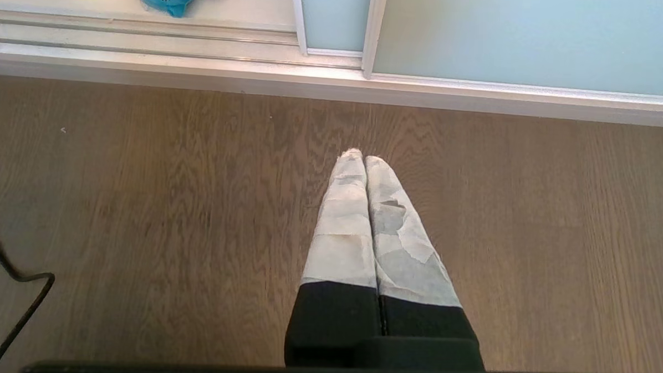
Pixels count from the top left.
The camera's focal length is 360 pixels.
Depth of the door at (499, 33) from the viewer?
About 537 millimeters.

If I drew a straight line from the door at (499, 33) to the surface at (641, 65), how long would it be?
Around 266 millimeters.

Estimate the true distance between the surface at (638, 33) and the surface at (519, 227).
About 368 millimeters, straight-line.

The surface at (423, 21) and the surface at (119, 24): distance?
Close to 583 millimeters.

